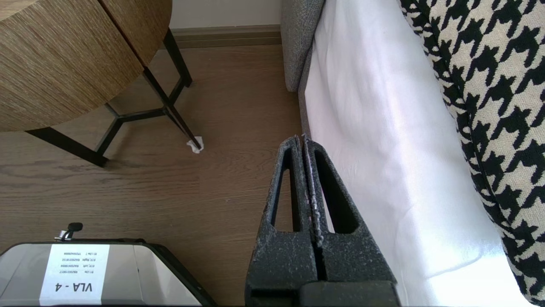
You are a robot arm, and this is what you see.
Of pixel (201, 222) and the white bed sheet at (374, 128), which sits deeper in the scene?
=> Pixel (201, 222).
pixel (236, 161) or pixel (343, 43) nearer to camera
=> Pixel (343, 43).
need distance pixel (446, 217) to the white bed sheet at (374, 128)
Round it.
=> ~0.09 m.
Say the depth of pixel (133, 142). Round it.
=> ~0.80 m.
